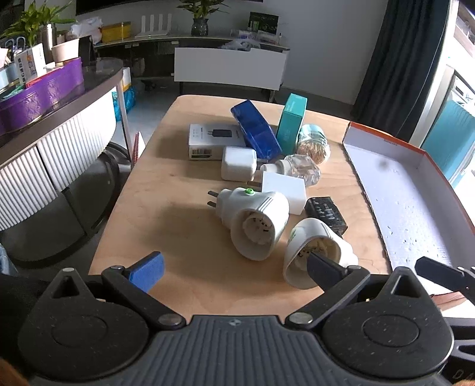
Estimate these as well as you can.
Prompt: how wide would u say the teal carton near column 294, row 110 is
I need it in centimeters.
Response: Maybe 3 cm.

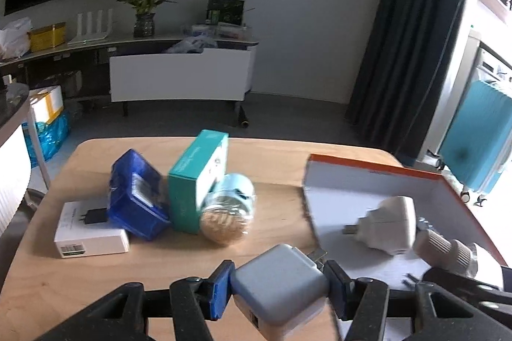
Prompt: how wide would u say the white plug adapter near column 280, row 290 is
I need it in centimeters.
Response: Maybe 4 cm.

